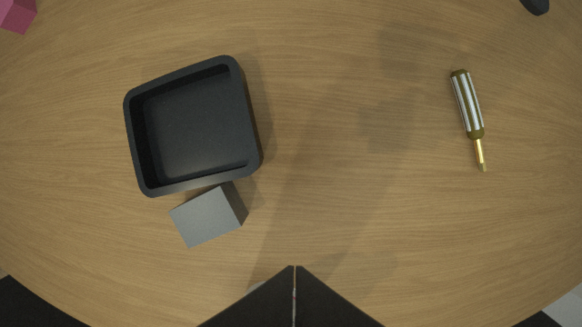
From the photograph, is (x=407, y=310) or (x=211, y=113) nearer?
(x=211, y=113)

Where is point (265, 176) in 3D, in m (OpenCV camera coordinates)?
(-0.022, 0.011, 0.202)

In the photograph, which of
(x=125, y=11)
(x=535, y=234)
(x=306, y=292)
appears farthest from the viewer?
(x=535, y=234)

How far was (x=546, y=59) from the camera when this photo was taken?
18.2 cm

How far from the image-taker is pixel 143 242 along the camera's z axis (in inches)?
8.29

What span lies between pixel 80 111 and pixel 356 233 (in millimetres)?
319

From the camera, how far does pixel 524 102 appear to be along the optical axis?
19.0cm

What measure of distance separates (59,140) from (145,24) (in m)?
0.175

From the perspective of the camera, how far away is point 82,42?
0.619 feet

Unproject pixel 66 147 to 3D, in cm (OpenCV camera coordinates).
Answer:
(-26.4, -1.9, 20.2)

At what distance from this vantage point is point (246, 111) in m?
0.172

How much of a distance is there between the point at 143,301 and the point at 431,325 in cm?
35.0

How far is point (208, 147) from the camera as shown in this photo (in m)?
0.197

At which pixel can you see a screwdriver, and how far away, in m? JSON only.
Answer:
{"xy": [469, 113], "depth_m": 0.178}

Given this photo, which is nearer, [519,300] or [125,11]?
[125,11]

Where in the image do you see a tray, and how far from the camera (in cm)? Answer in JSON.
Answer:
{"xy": [192, 128], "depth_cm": 19.6}

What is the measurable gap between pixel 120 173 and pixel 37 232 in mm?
235

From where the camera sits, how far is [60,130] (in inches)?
7.85

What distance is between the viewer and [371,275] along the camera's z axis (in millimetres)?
211

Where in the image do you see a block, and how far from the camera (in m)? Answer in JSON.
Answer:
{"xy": [209, 214], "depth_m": 0.172}
